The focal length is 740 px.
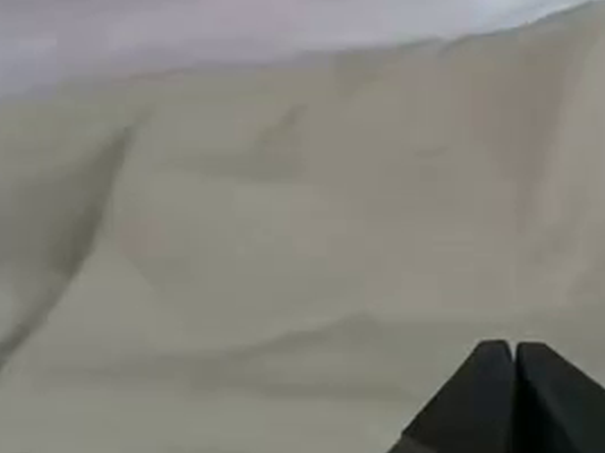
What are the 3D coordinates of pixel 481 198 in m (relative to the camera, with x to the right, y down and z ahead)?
(0.101, -0.016, 0.405)

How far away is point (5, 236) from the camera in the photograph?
0.31 metres

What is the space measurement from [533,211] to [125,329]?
23.5 centimetres

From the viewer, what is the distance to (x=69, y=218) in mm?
322

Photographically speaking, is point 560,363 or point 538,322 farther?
point 538,322

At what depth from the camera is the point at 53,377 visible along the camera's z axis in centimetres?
29.6

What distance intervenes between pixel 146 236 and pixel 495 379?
0.831ft

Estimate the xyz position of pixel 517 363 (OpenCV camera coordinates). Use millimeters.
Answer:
(28, 18, 93)

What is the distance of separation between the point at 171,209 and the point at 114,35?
89 millimetres

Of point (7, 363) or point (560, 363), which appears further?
point (7, 363)

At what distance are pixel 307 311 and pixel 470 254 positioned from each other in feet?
0.34

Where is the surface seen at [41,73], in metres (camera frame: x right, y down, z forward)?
(-0.108, -0.065, 0.341)

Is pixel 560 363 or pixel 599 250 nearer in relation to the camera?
pixel 560 363

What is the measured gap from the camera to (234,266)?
33.4cm

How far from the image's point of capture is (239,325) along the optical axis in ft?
1.07

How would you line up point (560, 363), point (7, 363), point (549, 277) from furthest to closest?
point (549, 277), point (7, 363), point (560, 363)

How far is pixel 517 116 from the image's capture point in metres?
0.43

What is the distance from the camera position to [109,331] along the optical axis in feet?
1.00

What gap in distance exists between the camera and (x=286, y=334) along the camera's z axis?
1.090 ft

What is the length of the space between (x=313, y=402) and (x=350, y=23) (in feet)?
0.69

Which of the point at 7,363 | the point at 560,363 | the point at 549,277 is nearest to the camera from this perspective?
the point at 560,363

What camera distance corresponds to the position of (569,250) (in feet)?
1.36

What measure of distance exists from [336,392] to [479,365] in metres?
0.25
